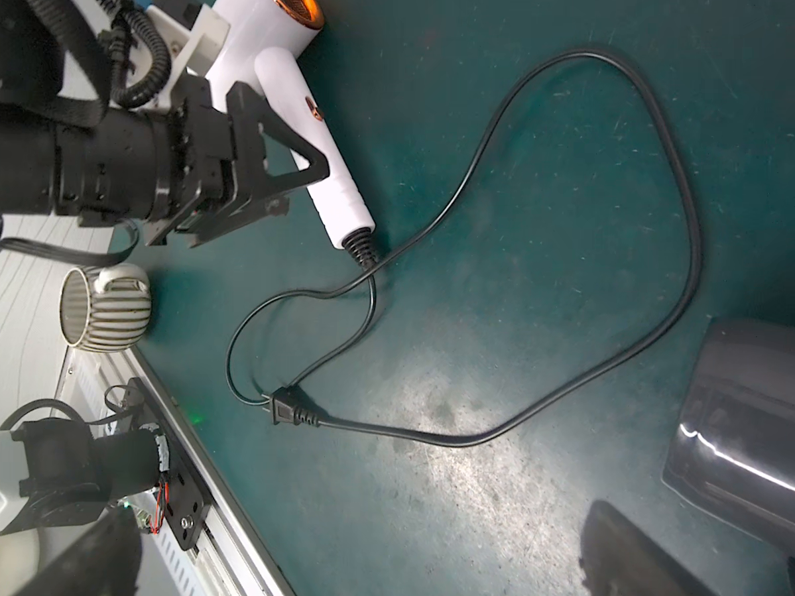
Input: How far should you strafe to line up with the white hair dryer at (x=271, y=12)? (in cm)
Output: left 7 cm
Input: In the direction the fingers point, how far is the white hair dryer at (x=271, y=12) ahead of the jaws? (in cm)
Output: approximately 33 cm
Input: In the gripper frame, how far must I translate up or down so I'm aligned with the white hair dryer at (x=271, y=12)? (in cm)
Output: up 10 cm
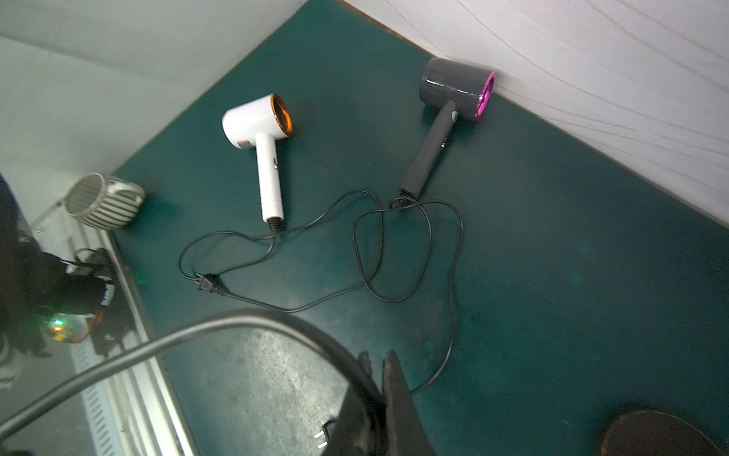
Input: How far should you strafe to line up with the handle at (x=418, y=171)? (in cm)
Output: right 7 cm
Input: In the direction the fingers point, how far is the handle at (x=418, y=171) ahead of the jaws? (in cm)
Output: approximately 36 cm
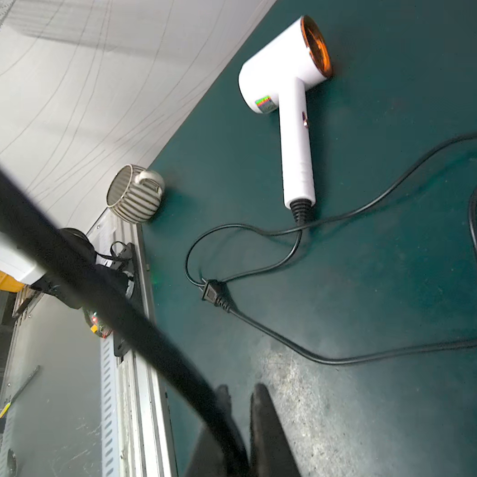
Input: How far should you strafe to line up with the white hair dryer at (x=288, y=66)? (in cm)
Output: right 6 cm
Input: In the direction the fingers point, how far is the white hair dryer at (x=288, y=66) ahead of the jaws? (in cm)
Output: approximately 38 cm
